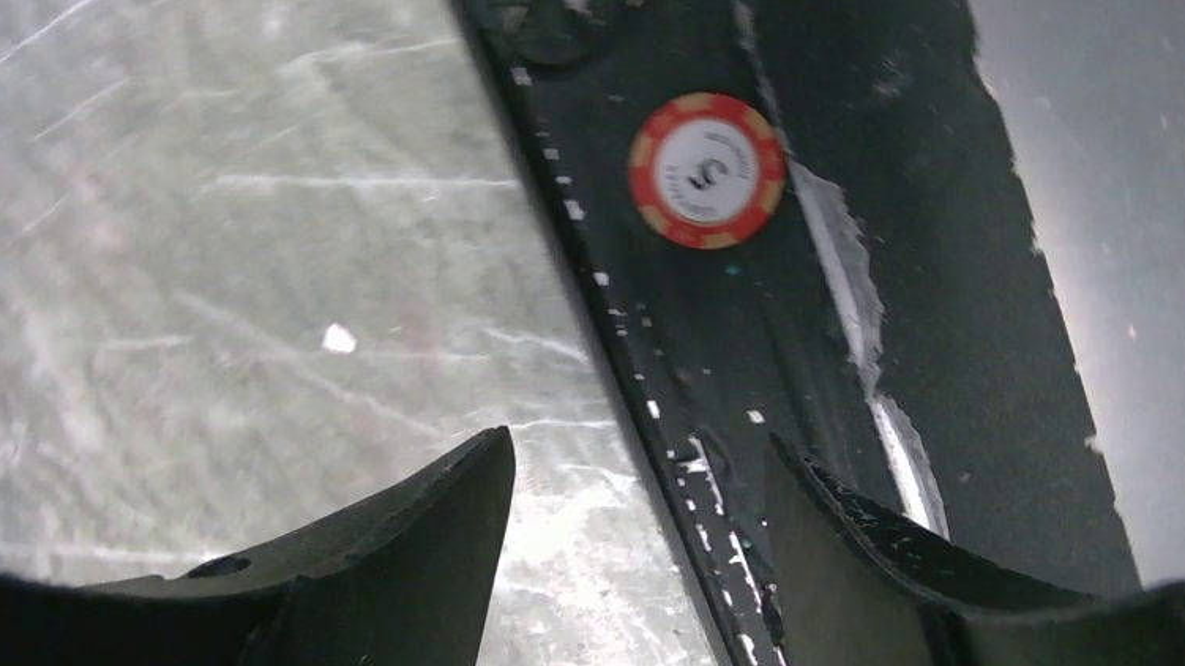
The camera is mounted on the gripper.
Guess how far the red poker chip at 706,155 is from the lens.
0.182 m
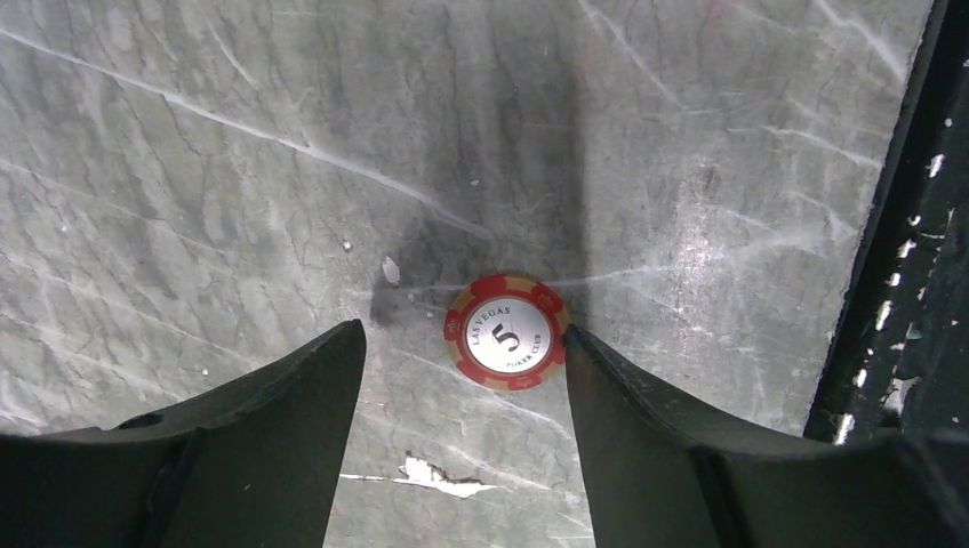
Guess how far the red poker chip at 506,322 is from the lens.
0.152 m
